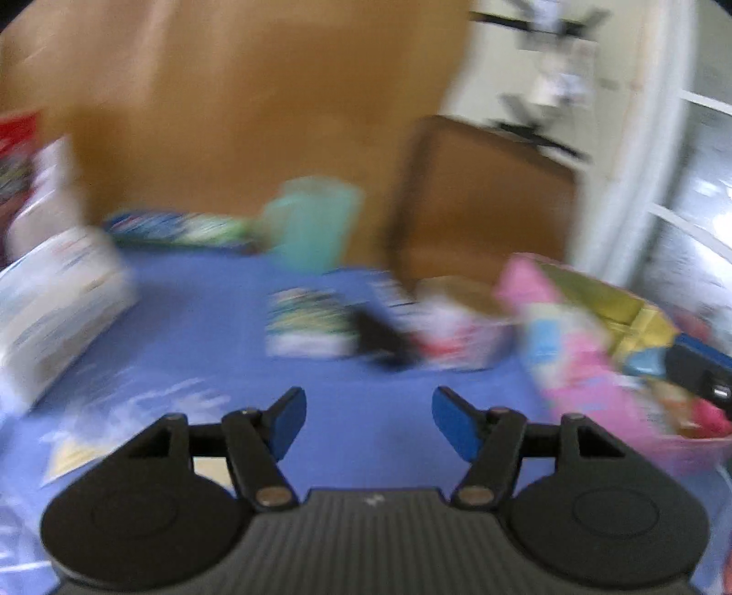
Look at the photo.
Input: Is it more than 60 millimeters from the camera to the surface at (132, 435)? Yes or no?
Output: Yes.
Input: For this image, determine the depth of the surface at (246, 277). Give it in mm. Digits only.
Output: 343
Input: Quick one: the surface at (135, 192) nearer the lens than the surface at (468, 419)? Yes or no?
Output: No.
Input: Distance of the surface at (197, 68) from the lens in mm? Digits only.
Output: 301
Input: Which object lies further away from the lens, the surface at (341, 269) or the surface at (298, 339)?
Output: surface at (341, 269)
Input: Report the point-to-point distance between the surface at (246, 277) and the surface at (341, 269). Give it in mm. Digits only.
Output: 120
